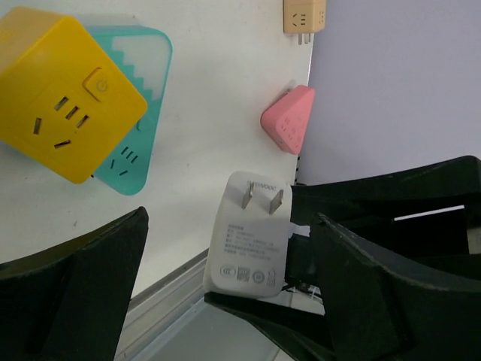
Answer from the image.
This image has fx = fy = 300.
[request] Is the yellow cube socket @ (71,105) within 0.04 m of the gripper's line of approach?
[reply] No.
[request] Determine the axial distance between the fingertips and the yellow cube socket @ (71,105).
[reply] 0.031 m.
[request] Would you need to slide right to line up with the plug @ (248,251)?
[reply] Yes.
